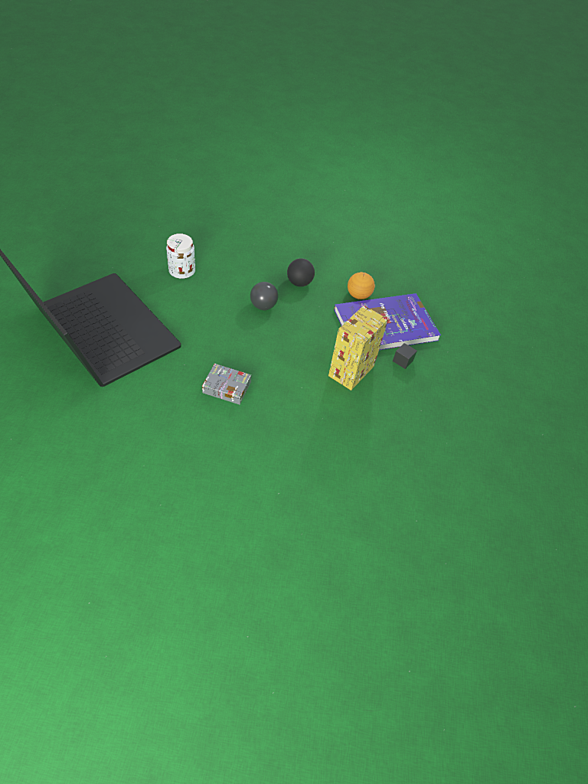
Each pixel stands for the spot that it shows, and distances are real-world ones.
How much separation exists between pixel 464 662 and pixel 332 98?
2.047 meters

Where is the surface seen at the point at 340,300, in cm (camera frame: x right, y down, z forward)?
(12.3, -24.4, 151.8)

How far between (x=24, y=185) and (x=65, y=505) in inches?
43.21

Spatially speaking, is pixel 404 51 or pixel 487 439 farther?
pixel 404 51

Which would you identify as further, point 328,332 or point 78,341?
point 328,332

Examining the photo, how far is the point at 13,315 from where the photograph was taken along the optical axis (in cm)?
138.0

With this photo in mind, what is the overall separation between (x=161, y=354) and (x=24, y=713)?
747mm

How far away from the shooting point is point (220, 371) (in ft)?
4.246

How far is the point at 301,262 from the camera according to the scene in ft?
4.873

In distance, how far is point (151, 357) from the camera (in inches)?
52.05

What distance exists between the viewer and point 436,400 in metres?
1.335

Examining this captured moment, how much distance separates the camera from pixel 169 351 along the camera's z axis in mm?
1342

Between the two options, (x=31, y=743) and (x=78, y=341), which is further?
(x=78, y=341)

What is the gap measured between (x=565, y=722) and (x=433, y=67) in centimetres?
251.3

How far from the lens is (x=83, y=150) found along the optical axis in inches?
72.76

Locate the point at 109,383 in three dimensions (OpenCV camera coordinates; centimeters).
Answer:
(-41.4, -1.8, 127.6)

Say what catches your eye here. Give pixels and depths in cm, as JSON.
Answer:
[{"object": "ball", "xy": [300, 272], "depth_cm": 148.0}, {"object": "box", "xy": [227, 383], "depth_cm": 127.4}]

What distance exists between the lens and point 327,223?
5.650 ft
